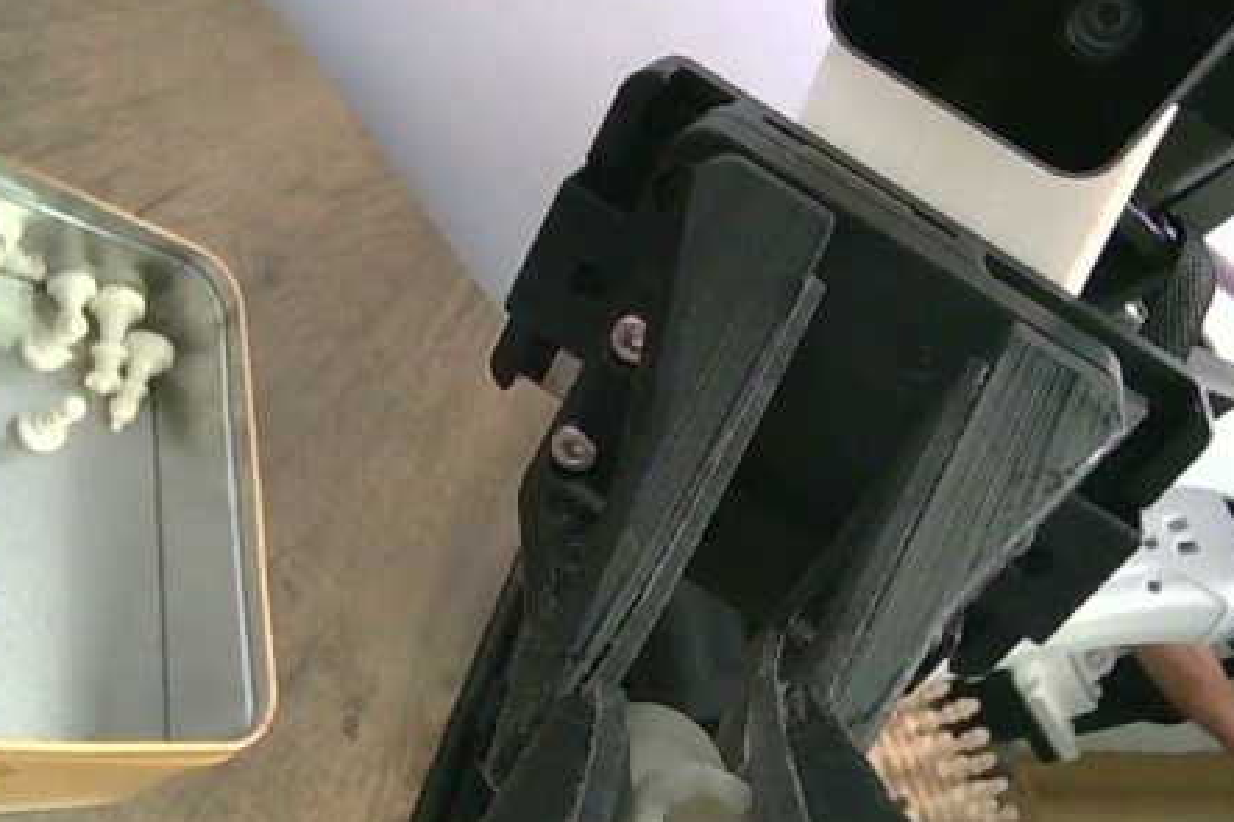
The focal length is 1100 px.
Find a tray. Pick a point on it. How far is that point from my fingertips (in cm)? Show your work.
Where the fingertips would meet: at (692, 752), depth ≈ 9.5 cm
Tray: at (71, 608), depth ≈ 35.3 cm
Forward = object depth − fingertip depth = 35.3 − 9.5 = 25.8 cm
Right of the fingertips ≈ -20.1 cm
Down from the fingertips ≈ 4.8 cm
Distance = √(forward² + right² + down²) = √(25.8² + (-20.1)² + 4.8²) = 33.1 cm
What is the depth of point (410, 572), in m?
0.51
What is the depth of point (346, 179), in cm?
60.8
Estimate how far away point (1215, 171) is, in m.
0.22
